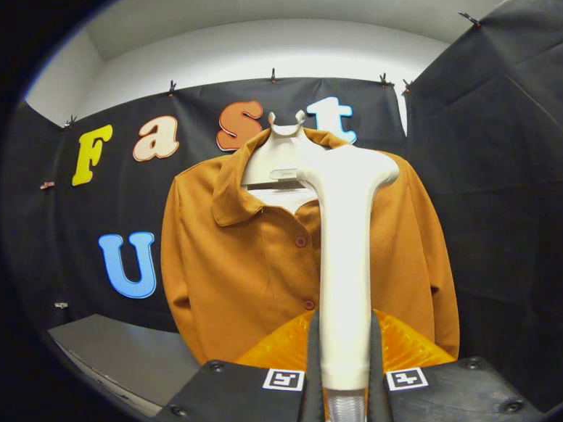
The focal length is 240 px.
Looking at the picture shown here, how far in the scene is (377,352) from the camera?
0.080 m

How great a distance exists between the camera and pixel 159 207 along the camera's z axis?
880mm

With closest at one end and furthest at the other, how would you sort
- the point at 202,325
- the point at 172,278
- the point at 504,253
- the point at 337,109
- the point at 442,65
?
the point at 202,325, the point at 172,278, the point at 504,253, the point at 442,65, the point at 337,109

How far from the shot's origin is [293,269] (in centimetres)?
31.1

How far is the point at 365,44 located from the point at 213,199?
1533mm

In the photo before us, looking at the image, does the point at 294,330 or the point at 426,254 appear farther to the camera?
the point at 426,254

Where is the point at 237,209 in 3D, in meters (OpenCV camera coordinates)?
(-0.061, -0.003, 0.322)

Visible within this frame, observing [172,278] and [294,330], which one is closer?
[294,330]

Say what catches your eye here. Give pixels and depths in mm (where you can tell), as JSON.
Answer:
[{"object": "white hanger", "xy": [276, 157]}, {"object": "hanging orange shirt", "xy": [240, 266], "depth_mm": 322}, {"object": "grey tabletop", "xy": [109, 357]}]

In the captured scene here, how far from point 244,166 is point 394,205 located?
0.780ft

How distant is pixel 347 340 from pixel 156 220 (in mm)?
945

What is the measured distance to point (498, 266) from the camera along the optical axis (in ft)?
1.465

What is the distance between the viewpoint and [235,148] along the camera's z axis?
93.8 centimetres

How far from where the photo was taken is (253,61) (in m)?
1.020

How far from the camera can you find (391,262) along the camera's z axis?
0.987 ft

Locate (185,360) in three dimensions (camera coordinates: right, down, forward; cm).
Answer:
(-21.9, 32.4, 34.7)

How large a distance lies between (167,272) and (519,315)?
81.1 centimetres

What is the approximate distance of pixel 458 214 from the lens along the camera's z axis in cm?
65.5
